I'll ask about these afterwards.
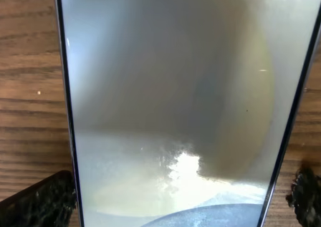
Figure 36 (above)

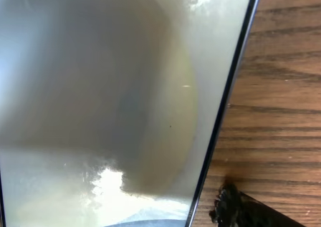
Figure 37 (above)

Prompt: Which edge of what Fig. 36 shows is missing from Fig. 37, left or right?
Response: Left.

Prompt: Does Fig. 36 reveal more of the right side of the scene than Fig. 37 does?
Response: No.

